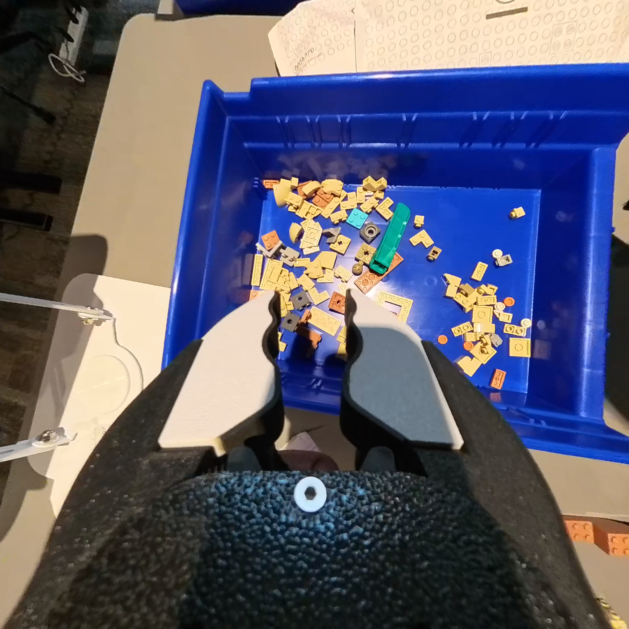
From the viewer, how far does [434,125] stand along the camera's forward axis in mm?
192

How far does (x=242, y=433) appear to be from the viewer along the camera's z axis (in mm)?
65

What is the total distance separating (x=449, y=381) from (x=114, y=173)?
0.404 meters

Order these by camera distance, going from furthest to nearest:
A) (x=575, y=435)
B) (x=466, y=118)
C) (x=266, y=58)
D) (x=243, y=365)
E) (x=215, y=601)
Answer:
(x=266, y=58) → (x=466, y=118) → (x=575, y=435) → (x=243, y=365) → (x=215, y=601)

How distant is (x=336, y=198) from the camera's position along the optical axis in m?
0.261

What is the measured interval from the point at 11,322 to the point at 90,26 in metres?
1.520

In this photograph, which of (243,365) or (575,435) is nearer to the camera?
(243,365)

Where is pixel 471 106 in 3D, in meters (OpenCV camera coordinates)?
(0.104, -0.138, 0.175)

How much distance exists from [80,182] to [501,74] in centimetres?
173.2

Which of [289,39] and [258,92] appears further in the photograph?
[289,39]

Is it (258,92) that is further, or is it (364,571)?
(258,92)

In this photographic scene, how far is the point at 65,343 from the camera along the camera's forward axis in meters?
0.296

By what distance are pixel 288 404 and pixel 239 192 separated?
0.185 metres

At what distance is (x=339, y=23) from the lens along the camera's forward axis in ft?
0.761

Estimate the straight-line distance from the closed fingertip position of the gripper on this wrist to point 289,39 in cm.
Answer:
27.1

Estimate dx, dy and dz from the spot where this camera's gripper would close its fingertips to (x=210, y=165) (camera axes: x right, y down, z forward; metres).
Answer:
(-0.075, -0.099, 0.051)

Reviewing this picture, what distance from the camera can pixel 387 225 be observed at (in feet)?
0.845

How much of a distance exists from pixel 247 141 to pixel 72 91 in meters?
1.852

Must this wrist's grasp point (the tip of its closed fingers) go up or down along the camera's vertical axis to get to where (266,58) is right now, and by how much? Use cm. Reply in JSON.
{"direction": "up", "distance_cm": 27.2}

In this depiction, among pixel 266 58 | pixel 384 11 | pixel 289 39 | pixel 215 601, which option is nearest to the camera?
pixel 215 601

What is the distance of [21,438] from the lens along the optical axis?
302mm

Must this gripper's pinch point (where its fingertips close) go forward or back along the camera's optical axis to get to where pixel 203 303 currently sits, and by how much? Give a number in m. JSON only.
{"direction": "forward", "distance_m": 0.056}

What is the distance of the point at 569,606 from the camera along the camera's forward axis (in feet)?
0.131

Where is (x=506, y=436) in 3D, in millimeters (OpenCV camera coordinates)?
(46, 29, 63)

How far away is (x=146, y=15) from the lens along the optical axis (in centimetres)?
32.0

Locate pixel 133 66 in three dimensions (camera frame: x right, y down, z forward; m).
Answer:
(-0.218, -0.297, 0.317)

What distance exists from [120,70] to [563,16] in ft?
1.461
